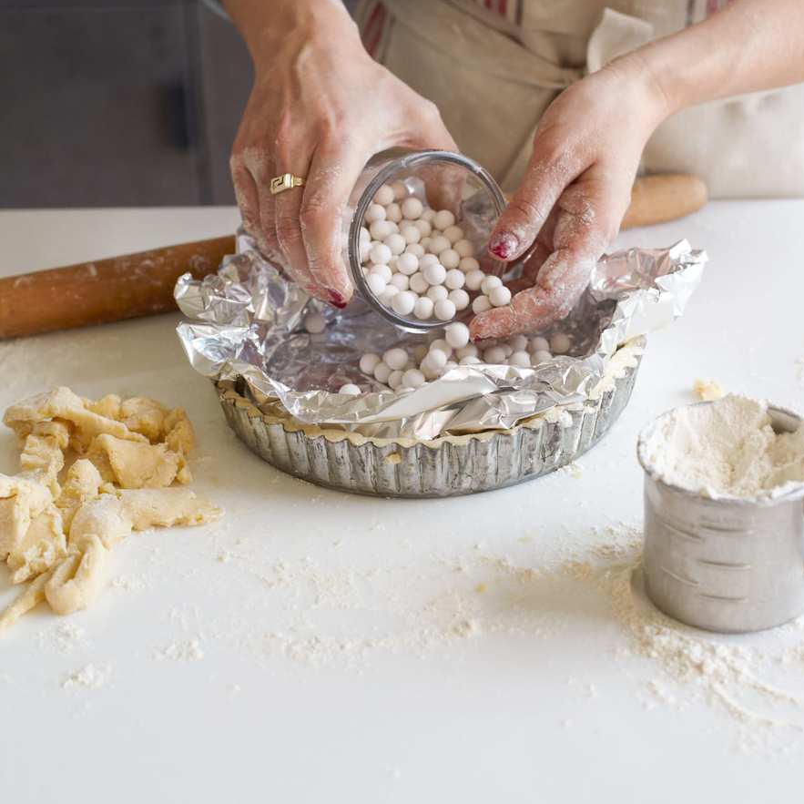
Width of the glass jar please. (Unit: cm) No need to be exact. 9 cm
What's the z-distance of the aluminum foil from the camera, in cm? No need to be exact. 99 cm
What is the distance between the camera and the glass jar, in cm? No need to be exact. 113 cm
